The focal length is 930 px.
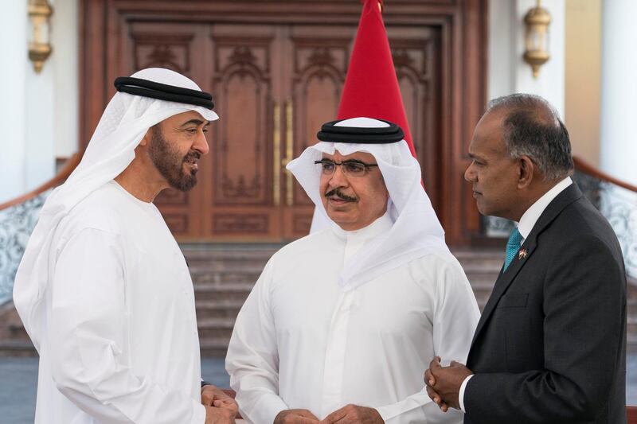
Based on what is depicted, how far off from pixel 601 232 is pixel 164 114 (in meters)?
1.20

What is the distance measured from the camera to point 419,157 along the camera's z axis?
9.77 m

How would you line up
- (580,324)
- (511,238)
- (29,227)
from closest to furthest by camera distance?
(580,324), (511,238), (29,227)

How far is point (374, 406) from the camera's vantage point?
287cm

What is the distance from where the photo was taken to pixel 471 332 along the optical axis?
2865 millimetres

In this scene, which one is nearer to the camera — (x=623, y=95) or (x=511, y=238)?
(x=511, y=238)

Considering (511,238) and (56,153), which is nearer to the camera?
(511,238)

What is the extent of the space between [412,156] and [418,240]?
315mm

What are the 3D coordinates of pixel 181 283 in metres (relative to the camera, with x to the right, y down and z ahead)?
(-0.39, 0.20, 2.61)

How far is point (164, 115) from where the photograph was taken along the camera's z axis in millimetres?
2582

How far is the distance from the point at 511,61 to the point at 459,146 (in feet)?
3.32

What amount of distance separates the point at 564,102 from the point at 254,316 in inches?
324

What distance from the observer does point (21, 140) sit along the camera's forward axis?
8.66m

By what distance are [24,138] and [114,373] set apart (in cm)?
693

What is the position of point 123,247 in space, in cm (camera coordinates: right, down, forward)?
(-51, 9, 244)

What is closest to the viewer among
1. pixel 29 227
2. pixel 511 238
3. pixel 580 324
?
pixel 580 324

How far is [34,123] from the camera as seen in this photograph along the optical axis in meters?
9.18

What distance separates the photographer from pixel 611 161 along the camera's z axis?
9227 mm

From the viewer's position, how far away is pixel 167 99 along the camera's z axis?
2.59 m

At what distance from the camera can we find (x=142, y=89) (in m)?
2.58

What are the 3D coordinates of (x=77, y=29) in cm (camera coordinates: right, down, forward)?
(-241, -182, 930)

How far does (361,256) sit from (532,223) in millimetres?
714
